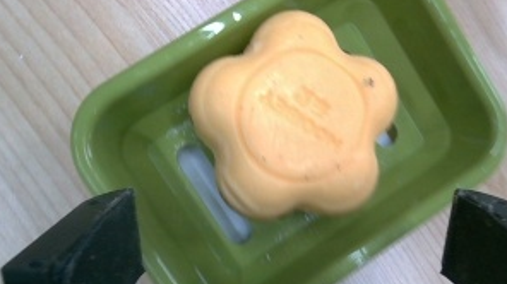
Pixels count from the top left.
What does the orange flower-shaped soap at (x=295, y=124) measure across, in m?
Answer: It measures about 0.061 m.
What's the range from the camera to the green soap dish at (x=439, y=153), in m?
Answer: About 0.138 m from the camera.
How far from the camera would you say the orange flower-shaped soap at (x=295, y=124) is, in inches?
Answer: It's 4.1 in away.
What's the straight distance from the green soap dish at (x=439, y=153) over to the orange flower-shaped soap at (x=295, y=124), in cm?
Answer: roughly 6.5 cm
